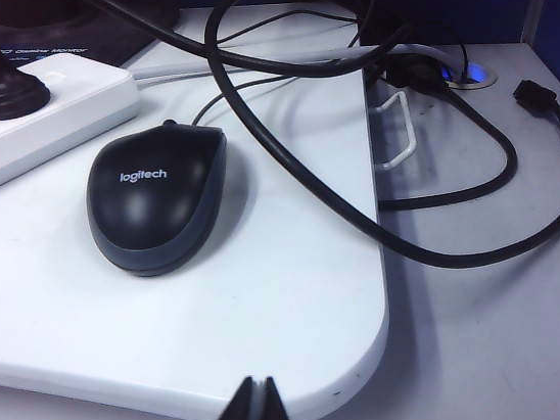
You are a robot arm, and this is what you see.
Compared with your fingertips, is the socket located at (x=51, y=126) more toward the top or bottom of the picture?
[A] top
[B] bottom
A

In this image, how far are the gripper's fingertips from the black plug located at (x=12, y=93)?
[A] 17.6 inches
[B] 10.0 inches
B

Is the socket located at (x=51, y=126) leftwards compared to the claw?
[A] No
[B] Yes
B

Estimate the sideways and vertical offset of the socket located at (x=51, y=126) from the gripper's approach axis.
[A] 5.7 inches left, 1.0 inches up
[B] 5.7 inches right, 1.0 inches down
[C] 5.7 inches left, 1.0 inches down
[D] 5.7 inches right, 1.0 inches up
C

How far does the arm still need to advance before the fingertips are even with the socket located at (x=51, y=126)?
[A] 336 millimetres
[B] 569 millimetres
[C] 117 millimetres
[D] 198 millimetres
D

